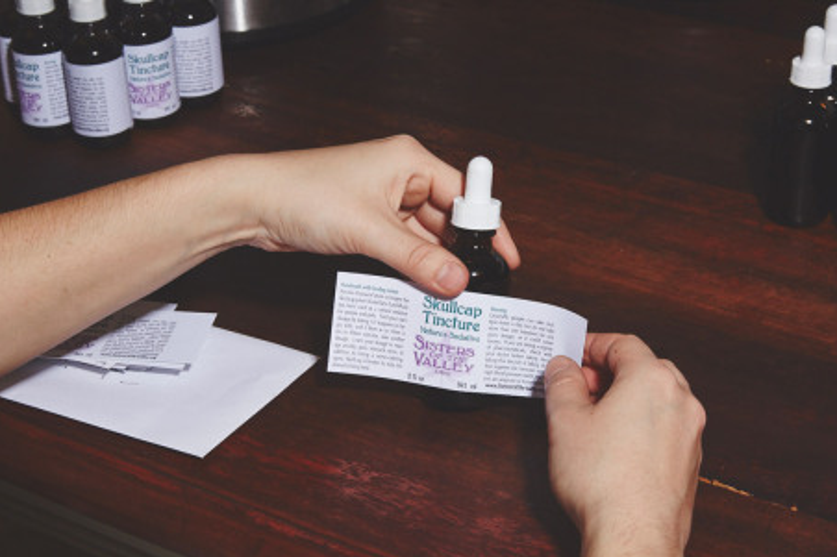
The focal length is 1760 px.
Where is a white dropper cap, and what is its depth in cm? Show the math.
Location: (476, 200)
Endpoints: (474, 230), (480, 156)
Size in the image = √((480 − 474)² + (230 − 156)²) = 74 px
Physical size ≈ 3.2 cm
Depth = focal length × physical size / size in the image = 1760 × 3.2 / 74 = 76.1 cm
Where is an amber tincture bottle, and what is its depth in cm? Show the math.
Location: (476, 258)
Endpoints: (463, 409), (484, 158)
Size in the image = √((484 − 463)² + (409 − 158)²) = 252 px
Physical size ≈ 11.2 cm
Depth = focal length × physical size / size in the image = 1760 × 11.2 / 252 = 78.2 cm
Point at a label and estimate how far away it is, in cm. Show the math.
Location: (449, 337)
Endpoints: (332, 324), (582, 352)
Size in the image = √((582 − 332)² + (352 − 324)²) = 252 px
Physical size ≈ 11.0 cm
Depth = focal length × physical size / size in the image = 1760 × 11.0 / 252 = 76.8 cm
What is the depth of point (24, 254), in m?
0.794
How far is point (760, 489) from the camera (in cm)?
75.5
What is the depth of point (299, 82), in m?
1.098
